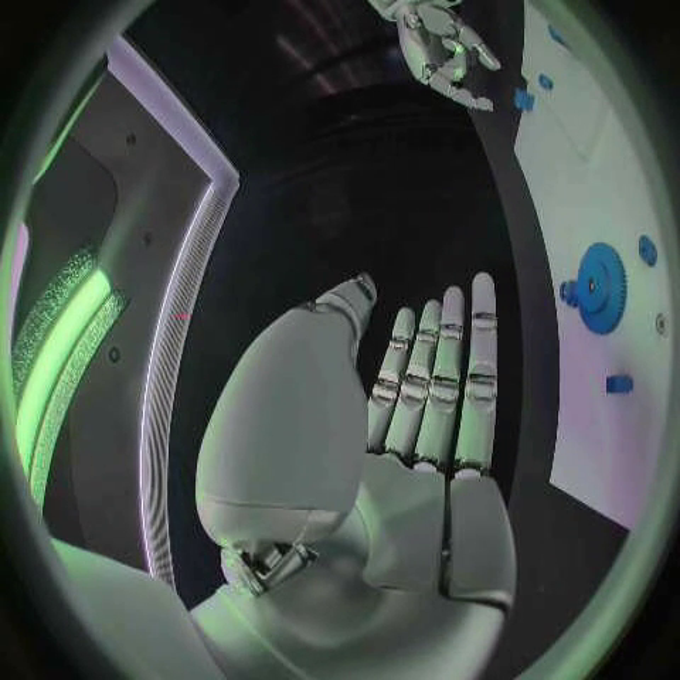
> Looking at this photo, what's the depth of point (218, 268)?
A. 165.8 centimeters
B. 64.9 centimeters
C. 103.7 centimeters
C
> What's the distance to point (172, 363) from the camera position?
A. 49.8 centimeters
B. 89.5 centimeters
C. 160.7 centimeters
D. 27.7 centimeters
B
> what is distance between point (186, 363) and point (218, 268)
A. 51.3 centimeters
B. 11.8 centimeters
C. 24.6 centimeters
A
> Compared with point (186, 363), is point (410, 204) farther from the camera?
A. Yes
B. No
B
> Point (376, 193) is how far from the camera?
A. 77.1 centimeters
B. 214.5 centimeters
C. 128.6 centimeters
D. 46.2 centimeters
A
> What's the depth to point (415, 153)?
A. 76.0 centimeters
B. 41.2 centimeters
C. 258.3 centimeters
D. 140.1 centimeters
A
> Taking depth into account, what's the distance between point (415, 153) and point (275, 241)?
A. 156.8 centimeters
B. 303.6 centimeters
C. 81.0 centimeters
C
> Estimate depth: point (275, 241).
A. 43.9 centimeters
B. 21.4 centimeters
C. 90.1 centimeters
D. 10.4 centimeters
C
